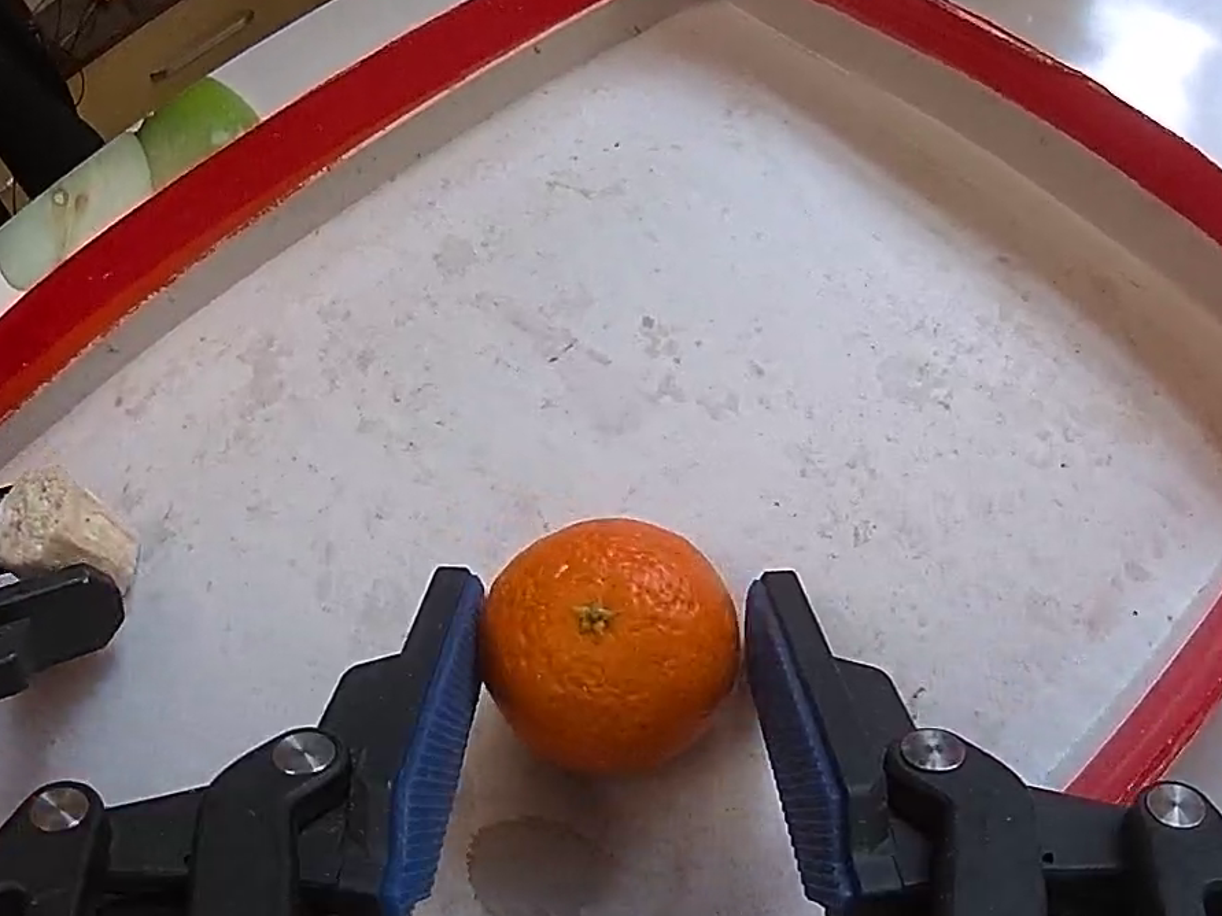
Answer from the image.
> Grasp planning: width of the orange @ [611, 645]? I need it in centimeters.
about 3.4 cm
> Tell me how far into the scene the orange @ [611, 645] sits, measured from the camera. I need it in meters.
about 0.101 m
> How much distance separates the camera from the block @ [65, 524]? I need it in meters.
about 0.132 m
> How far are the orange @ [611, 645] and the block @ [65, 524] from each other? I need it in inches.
about 4.2 in
